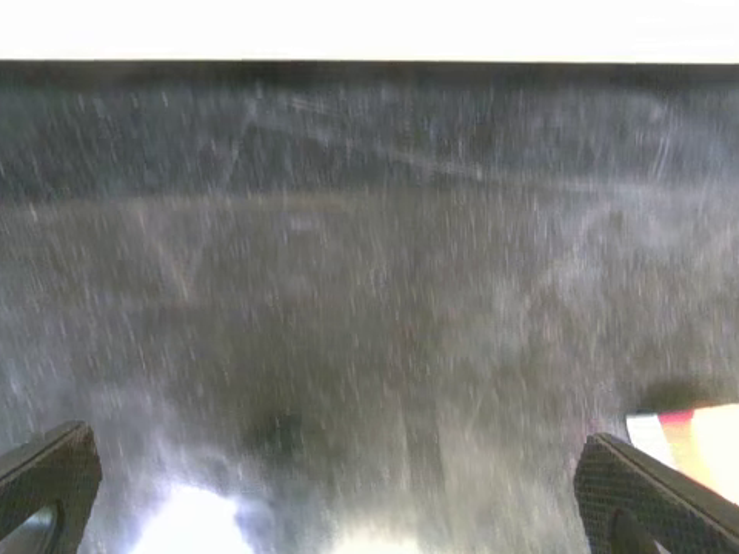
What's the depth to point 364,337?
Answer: 28.3 centimetres
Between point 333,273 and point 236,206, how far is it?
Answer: 6.9 centimetres
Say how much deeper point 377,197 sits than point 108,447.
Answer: 6.8 centimetres
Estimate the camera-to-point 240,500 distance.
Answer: 24.6 centimetres
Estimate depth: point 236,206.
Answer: 29.3 centimetres
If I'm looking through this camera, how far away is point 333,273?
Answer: 29.1 centimetres
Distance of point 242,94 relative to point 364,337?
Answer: 17.2 centimetres
